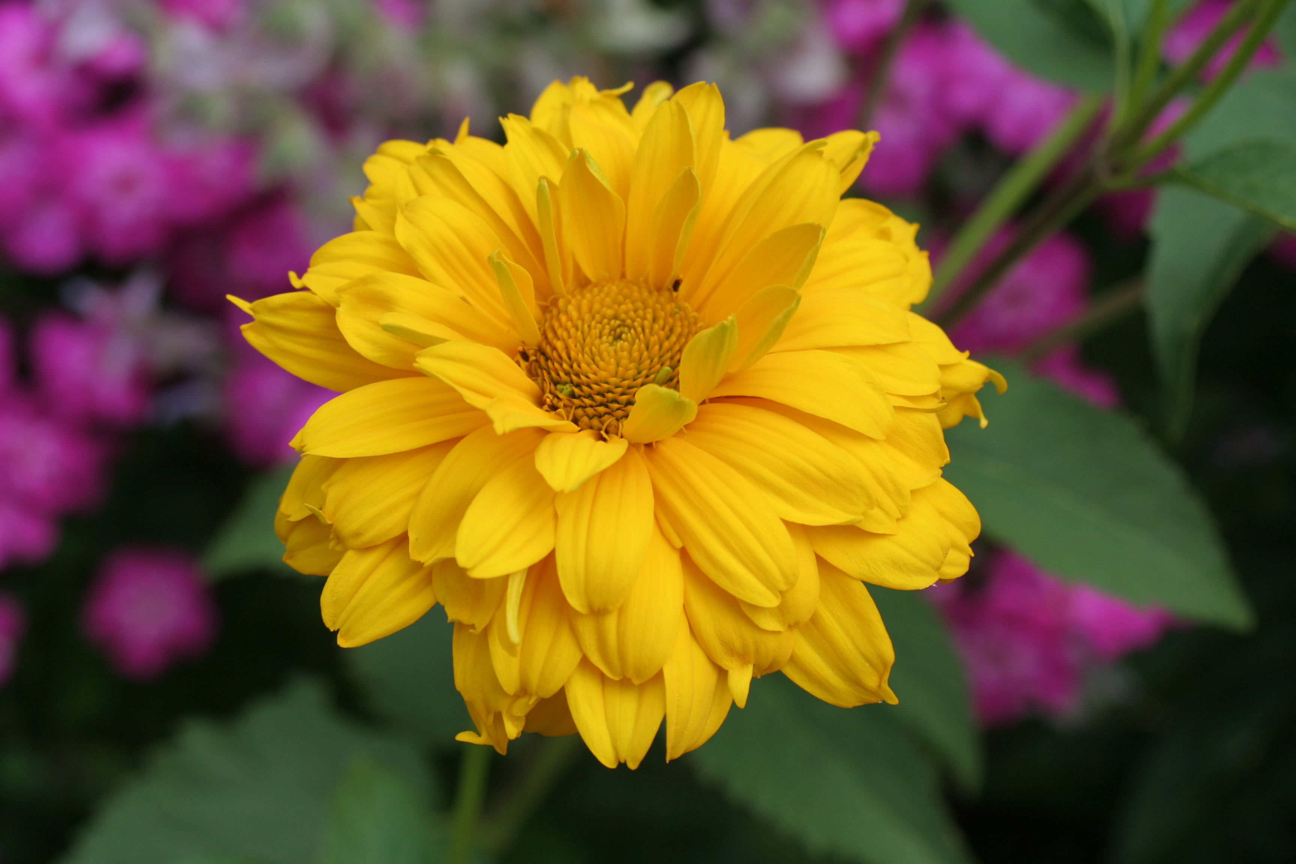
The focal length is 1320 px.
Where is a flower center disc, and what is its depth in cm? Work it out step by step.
Pixel: (608, 350)
Edge pixels: (543, 393), (682, 302)
Apparent span = sqrt((682 - 543)**2 + (393 - 302)**2) = 166 px
True span ~ 1.6 cm
Depth = focal length * true span / apparent span = 1320 * 1.6 / 166 = 12.7 cm
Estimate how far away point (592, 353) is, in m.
0.129
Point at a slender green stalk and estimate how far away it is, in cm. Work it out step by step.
Pixel: (1011, 194)
Edge pixels: (923, 306), (1097, 96)
Apparent span = sqrt((1097 - 923)**2 + (306 - 96)**2) = 273 px
True span ~ 3.7 cm
Depth = focal length * true span / apparent span = 1320 * 3.7 / 273 = 17.9 cm
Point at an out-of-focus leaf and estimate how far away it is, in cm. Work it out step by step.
Pixel: (1091, 501)
Edge pixels: (962, 424), (1250, 613)
Apparent span = sqrt((1250 - 962)**2 + (613 - 424)**2) = 344 px
True span ~ 4.2 cm
Depth = focal length * true span / apparent span = 1320 * 4.2 / 344 = 16.1 cm
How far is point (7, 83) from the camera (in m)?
0.203
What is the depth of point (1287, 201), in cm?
12.7
